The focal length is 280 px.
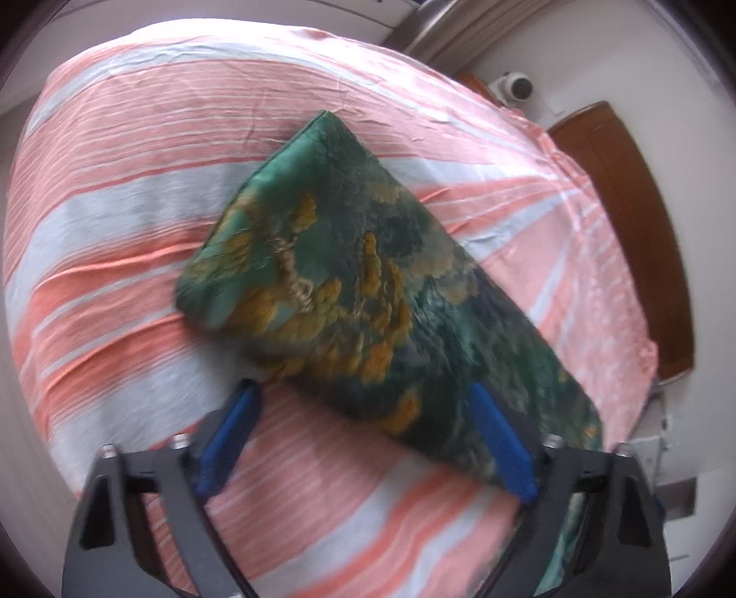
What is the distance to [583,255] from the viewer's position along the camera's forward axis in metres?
0.687

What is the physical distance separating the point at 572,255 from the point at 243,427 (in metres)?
0.724

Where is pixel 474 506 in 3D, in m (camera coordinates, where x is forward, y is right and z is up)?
(0.161, 0.083, -0.152)

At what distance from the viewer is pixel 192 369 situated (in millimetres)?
98

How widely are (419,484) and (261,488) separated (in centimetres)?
9.3

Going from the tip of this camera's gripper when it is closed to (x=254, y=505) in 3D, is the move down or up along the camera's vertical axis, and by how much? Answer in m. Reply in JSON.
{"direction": "down", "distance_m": 0.051}

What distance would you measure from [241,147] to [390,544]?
24.6cm

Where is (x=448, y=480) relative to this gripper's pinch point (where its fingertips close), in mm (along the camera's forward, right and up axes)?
(24, 55, -82)

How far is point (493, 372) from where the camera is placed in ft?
0.530

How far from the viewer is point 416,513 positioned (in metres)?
0.133

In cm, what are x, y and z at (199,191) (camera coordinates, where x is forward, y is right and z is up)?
(12.0, -8.4, 5.7)

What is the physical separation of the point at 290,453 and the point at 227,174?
0.473 ft

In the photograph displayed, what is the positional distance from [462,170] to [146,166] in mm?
292

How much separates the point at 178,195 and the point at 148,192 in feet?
0.055

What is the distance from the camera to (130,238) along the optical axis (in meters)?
0.094

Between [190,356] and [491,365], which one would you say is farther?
[491,365]

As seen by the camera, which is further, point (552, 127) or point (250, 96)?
point (552, 127)

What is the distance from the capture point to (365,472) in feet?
0.404

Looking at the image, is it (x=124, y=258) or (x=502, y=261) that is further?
(x=502, y=261)

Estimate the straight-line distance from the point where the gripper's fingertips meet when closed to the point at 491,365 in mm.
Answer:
87

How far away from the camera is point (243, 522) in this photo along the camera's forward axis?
0.278ft

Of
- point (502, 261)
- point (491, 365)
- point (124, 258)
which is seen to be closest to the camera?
point (124, 258)

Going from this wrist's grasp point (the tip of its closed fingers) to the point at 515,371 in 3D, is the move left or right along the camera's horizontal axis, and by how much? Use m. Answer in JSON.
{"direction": "right", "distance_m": 0.110}

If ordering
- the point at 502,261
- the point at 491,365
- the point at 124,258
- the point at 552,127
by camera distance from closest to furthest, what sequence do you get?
the point at 124,258
the point at 491,365
the point at 502,261
the point at 552,127

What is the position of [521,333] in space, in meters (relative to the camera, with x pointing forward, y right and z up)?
(0.207, 0.129, -0.025)

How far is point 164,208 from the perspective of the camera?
10.7 cm

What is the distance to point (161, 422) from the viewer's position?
0.084m
